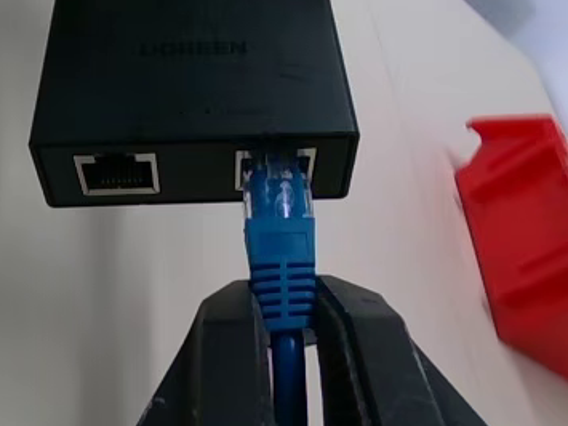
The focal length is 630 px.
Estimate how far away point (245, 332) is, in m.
0.078
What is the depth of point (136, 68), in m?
0.120
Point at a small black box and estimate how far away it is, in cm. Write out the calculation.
Position in the image: (173, 80)
Edges: (39, 95), (347, 85)
Apparent span = √((347 − 39)² + (95 − 85)²) = 308 px
Physical span ≈ 5.8 cm
Depth = focal length × physical span ÷ apparent span = 630 × 5.8 ÷ 308 = 11.9 cm
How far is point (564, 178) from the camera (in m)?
0.366
